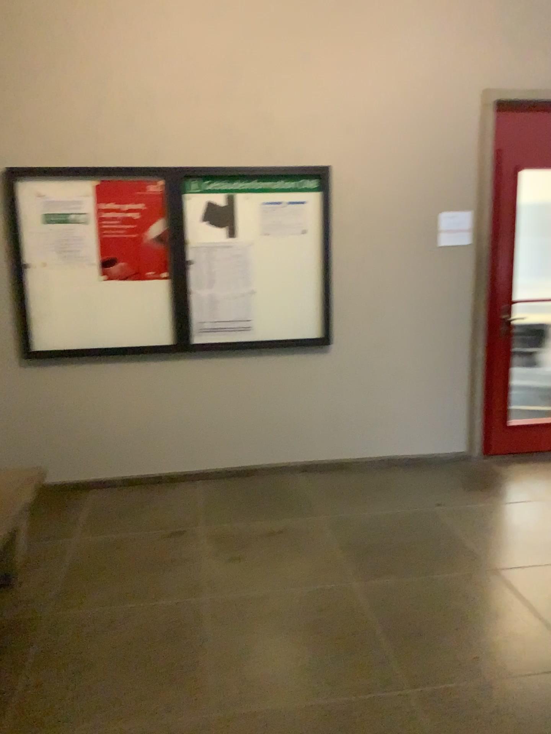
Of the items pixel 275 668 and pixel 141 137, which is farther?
pixel 141 137

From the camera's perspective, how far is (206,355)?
12.9 feet

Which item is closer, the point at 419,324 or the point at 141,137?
the point at 141,137

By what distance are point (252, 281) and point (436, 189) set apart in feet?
4.36

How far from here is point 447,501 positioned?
3551 mm

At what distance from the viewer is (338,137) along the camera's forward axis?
3787 mm

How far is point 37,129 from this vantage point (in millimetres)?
3555

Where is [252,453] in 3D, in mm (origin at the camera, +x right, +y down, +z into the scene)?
(-146, 632, 4082)

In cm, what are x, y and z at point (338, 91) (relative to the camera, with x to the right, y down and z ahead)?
(40, -164, 373)

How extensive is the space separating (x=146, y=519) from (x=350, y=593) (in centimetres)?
132

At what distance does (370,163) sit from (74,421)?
249 centimetres

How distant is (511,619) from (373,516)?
3.48 feet

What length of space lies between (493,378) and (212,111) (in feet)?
8.37

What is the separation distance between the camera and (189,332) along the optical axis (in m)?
3.88

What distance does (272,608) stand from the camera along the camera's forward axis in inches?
101

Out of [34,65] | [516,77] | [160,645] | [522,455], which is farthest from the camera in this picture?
[522,455]

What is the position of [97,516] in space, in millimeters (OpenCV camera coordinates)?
(-1012, 901, 3482)

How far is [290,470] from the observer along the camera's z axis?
4.12m

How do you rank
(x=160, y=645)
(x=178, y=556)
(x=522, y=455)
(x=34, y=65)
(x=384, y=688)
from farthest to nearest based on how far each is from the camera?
(x=522, y=455) > (x=34, y=65) > (x=178, y=556) > (x=160, y=645) > (x=384, y=688)

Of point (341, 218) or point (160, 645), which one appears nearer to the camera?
point (160, 645)

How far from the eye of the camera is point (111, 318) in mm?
3807

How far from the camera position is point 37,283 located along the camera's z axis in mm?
3709

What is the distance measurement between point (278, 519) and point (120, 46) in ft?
9.42
